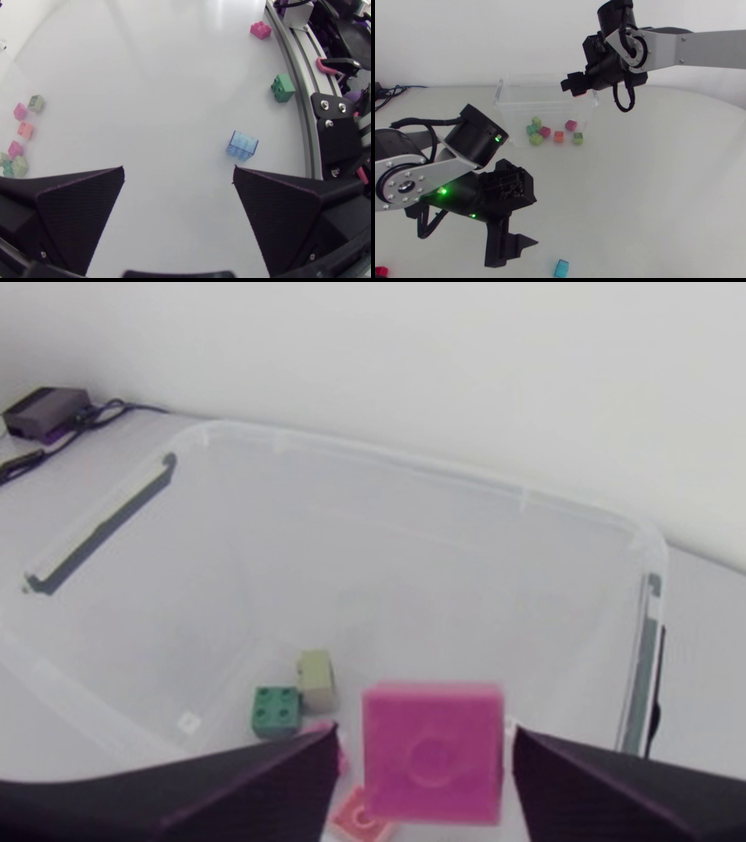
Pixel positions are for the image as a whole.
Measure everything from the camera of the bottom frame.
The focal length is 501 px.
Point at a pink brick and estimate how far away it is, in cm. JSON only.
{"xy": [435, 764], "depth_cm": 12.1}
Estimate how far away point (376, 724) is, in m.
0.123
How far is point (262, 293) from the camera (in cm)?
47.6
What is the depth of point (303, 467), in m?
0.267
